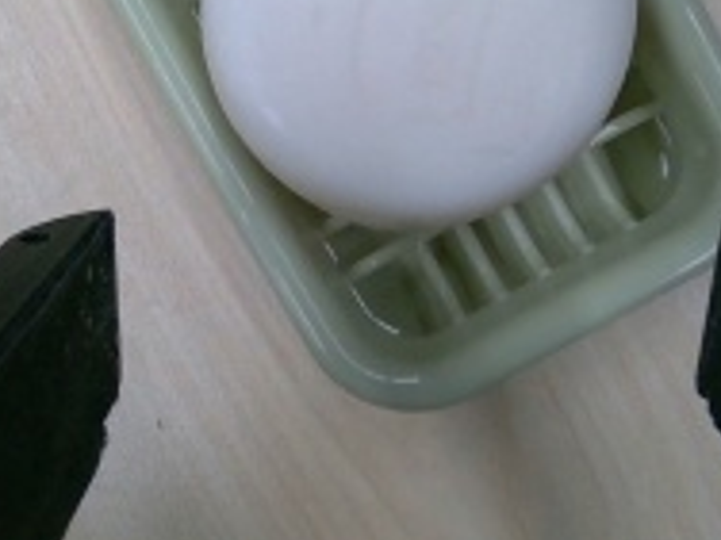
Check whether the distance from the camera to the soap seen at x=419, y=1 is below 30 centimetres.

yes

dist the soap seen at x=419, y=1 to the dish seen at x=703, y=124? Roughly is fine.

~6 centimetres

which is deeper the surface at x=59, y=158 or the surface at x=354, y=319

the surface at x=59, y=158

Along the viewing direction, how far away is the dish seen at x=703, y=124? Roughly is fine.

~15 centimetres

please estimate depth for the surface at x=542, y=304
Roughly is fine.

~14 centimetres

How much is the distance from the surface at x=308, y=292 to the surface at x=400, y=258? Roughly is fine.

~3 centimetres

